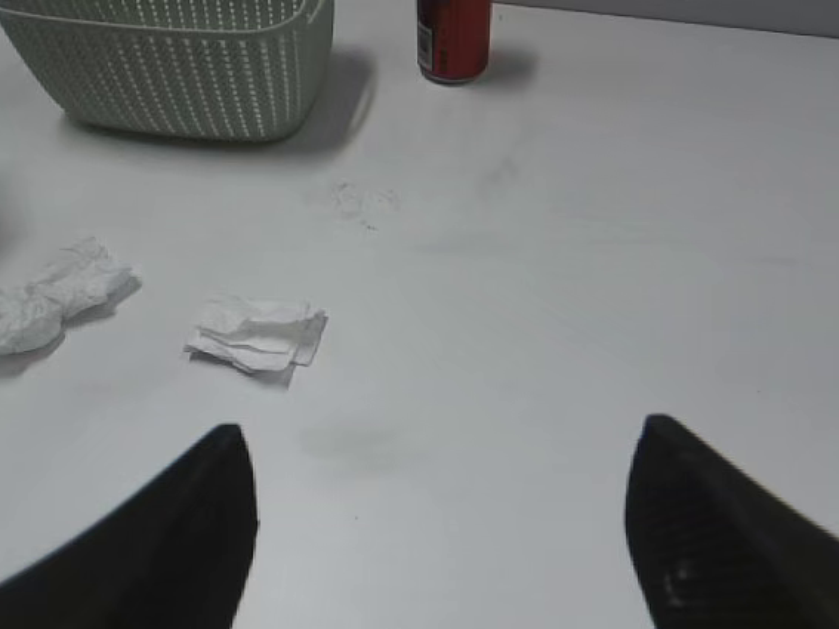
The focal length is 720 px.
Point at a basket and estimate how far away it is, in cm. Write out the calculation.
Location: (218, 70)
Opposite edges: (33, 71), (324, 71)
Apparent size = 324 - 33 = 291 px
Actual size ~ 15.5 cm
Distance = focal length * actual size / apparent size = 720 * 15.5 / 291 = 38.4 cm
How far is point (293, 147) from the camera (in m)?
0.41
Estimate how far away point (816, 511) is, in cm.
28.4
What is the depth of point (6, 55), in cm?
46.8
